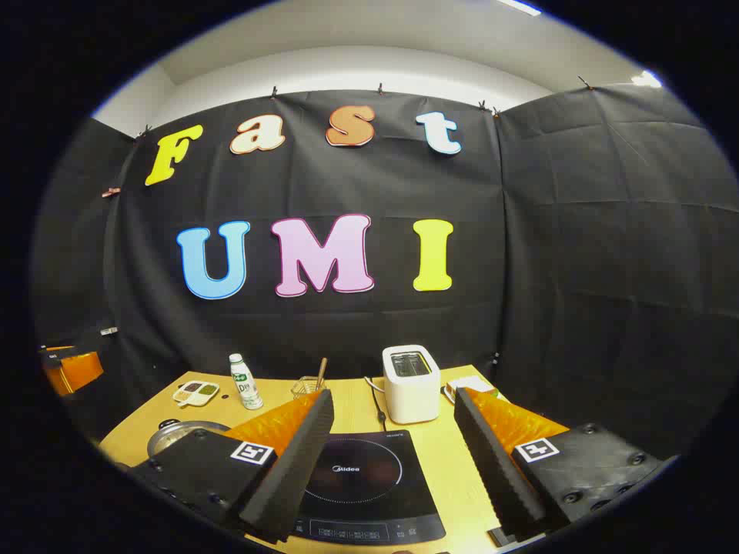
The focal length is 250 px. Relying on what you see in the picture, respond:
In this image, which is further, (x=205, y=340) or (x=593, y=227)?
(x=205, y=340)

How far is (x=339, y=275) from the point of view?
957 mm

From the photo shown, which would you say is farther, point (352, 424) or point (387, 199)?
point (387, 199)

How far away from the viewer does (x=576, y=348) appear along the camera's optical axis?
2.248 ft

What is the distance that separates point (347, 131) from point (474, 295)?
1059 millimetres

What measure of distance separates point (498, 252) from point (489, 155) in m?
0.647

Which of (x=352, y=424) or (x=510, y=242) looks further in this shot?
(x=510, y=242)

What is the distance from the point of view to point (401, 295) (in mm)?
1005

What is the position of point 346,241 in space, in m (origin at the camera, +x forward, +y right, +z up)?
(0.965, -0.091, 0.157)

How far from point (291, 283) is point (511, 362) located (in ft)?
3.576

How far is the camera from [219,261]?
86.9 centimetres

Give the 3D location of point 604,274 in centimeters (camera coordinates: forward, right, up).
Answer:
(60.4, 87.2, 2.0)

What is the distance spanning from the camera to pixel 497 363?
3.545 feet

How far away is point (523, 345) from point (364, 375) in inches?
29.48

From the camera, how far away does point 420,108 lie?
40.63 inches

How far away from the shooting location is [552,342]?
80.3 cm

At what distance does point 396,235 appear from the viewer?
100.2cm

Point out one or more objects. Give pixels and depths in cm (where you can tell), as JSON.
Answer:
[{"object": "black induction cooktop", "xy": [361, 481]}, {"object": "white toaster", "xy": [411, 382], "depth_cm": 51.1}]
